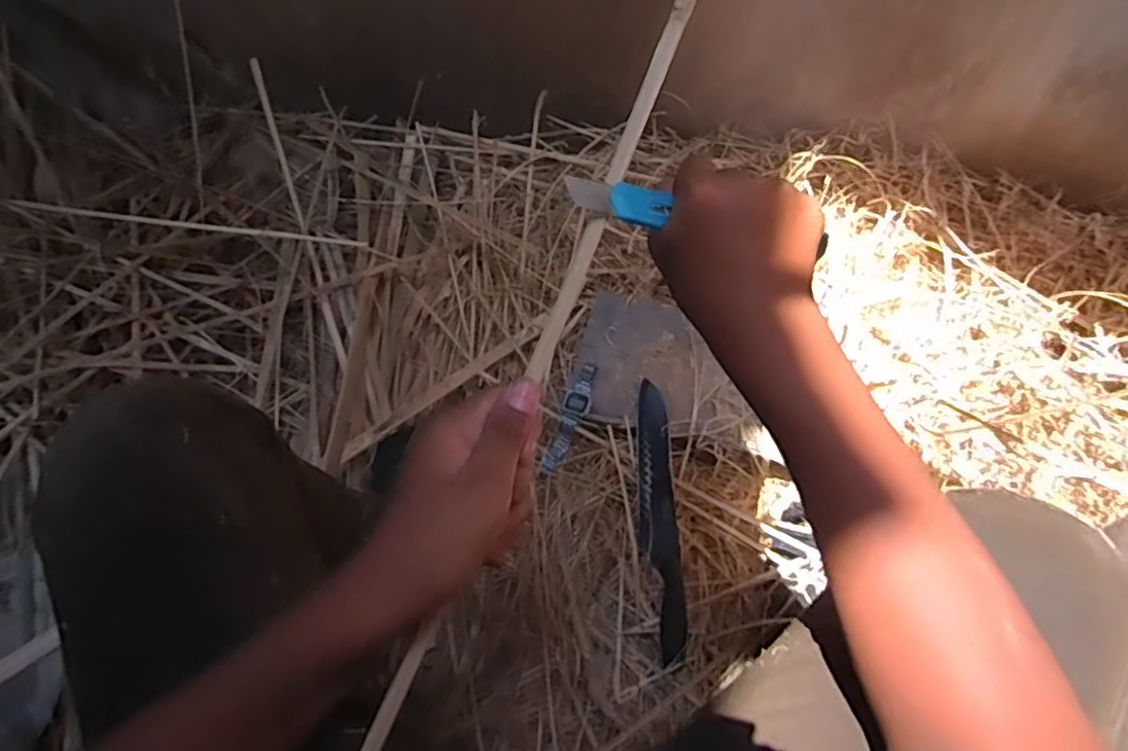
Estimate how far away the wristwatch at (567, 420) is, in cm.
84.1
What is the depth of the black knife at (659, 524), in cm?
76.4
